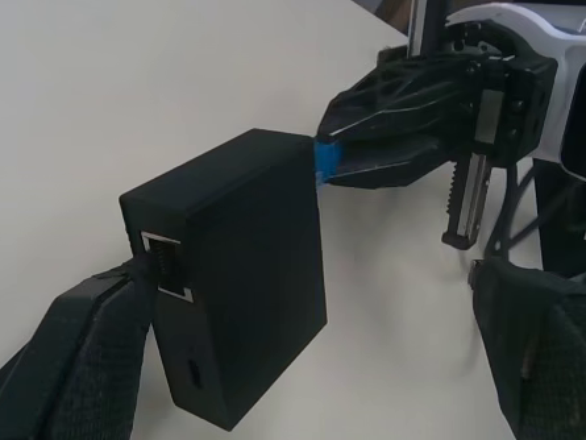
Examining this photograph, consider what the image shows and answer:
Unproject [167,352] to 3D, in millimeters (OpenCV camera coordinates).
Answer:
(-30, 31, 121)

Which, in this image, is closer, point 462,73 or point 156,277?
point 156,277

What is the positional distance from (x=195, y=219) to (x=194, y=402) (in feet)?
0.166

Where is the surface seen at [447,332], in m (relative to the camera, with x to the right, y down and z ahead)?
(0.077, 0.057, 0.264)

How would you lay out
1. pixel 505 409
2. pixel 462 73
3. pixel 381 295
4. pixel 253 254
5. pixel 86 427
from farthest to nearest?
1. pixel 381 295
2. pixel 462 73
3. pixel 253 254
4. pixel 505 409
5. pixel 86 427

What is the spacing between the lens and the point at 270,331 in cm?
13.0

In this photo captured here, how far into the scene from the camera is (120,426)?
0.252ft

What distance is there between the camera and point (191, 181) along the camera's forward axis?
0.372ft

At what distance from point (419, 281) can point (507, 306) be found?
7.77 inches

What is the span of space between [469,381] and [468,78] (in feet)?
0.475

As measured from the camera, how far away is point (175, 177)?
0.116 meters

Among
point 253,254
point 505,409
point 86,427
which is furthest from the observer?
point 253,254

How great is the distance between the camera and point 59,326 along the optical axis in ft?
0.223

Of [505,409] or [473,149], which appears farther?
[473,149]

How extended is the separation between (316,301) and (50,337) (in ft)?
0.296

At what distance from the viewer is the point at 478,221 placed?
0.204 m

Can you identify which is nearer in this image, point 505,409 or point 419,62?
point 505,409

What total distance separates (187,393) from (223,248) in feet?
0.133

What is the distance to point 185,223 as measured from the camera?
100 millimetres

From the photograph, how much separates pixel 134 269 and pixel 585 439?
0.244 feet

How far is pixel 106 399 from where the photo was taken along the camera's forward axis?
0.071 meters

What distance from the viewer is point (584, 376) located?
0.067 meters

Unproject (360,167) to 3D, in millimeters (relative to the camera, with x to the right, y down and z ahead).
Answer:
(20, -15, 155)
